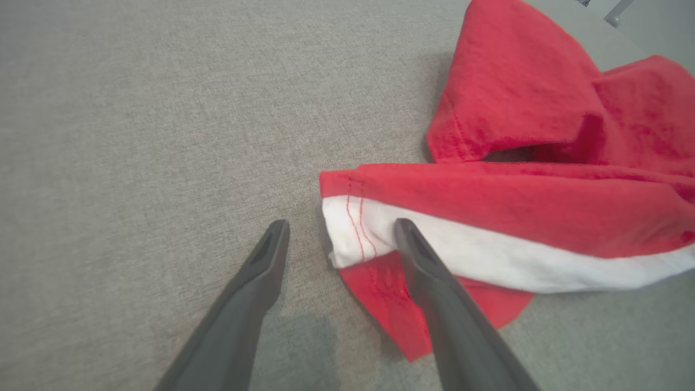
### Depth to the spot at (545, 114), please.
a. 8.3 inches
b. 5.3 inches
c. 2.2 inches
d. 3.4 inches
b. 5.3 inches

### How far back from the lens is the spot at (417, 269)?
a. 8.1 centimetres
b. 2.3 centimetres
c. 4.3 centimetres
a. 8.1 centimetres

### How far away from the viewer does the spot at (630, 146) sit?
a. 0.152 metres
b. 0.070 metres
a. 0.152 metres

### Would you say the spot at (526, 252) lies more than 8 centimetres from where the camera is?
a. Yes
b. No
a. Yes

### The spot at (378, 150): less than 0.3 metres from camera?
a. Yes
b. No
a. Yes

